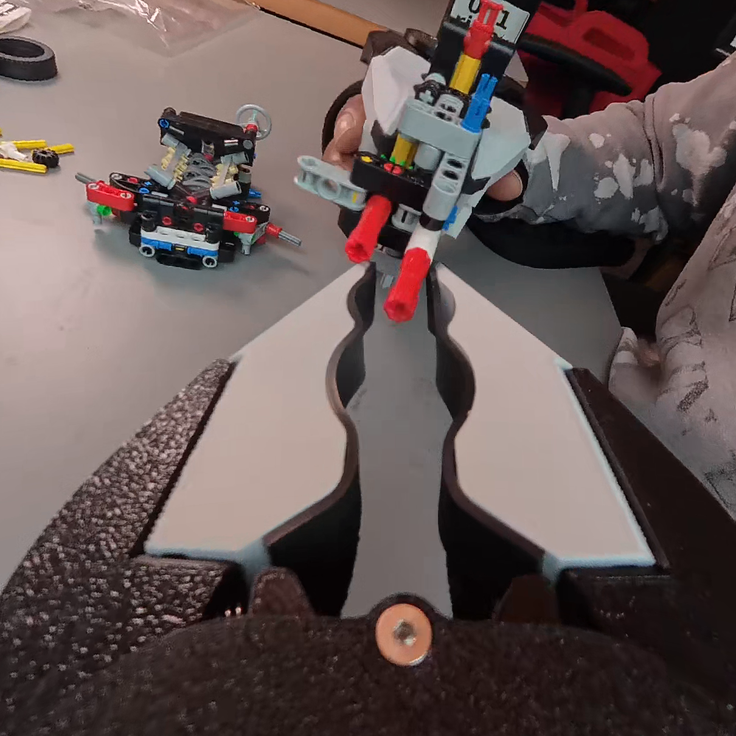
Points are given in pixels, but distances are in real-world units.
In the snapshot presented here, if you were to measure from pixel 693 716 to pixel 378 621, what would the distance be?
0.03 m

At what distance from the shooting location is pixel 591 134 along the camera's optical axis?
35.4 centimetres

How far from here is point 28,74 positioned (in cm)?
35.1

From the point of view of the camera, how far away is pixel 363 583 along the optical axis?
7.95 inches

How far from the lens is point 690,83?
1.141 ft

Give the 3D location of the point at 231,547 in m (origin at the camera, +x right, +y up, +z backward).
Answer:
(-0.017, -0.023, -0.068)

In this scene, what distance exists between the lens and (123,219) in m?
0.28

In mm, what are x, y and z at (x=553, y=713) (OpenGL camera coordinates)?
(18, -32, -48)

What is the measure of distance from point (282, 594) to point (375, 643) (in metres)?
0.01

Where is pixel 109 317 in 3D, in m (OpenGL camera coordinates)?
(-0.125, 0.027, -0.248)

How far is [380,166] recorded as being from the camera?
0.465 ft

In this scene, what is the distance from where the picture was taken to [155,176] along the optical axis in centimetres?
27.2

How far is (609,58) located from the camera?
863 mm

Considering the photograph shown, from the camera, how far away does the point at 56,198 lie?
0.947ft
